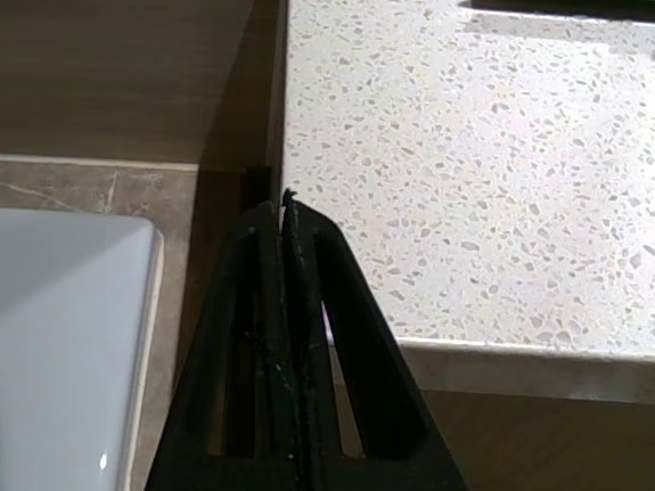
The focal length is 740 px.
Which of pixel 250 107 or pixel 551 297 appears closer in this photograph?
pixel 551 297

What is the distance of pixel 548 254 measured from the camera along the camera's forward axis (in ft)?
1.031

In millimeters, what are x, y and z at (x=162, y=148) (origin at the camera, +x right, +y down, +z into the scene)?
(-135, -79, 588)

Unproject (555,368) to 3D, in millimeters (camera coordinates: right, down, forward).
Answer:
(83, 46, 290)

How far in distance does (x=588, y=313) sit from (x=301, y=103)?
0.153 metres

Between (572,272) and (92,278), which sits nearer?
(572,272)

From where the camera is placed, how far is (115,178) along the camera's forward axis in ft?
1.944

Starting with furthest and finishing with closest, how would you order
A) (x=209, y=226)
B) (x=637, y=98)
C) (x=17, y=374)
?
(x=209, y=226), (x=17, y=374), (x=637, y=98)

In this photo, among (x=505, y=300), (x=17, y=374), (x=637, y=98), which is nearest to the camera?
(x=505, y=300)

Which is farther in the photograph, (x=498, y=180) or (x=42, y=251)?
(x=42, y=251)

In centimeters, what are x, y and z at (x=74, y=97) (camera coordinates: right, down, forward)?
(-19.3, -11.3, 54.3)

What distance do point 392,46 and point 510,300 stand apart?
150mm

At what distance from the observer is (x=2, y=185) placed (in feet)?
1.885

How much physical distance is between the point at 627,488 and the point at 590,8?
242mm

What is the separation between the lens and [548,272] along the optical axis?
0.309 metres

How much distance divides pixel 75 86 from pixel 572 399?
407mm

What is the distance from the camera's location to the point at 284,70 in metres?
0.369

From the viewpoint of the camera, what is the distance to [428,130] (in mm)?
348

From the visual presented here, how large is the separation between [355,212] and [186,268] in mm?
261

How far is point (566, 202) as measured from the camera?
332mm

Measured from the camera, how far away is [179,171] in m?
0.603

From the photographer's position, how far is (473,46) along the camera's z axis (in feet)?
1.265

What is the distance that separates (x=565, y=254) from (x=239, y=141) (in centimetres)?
32.9
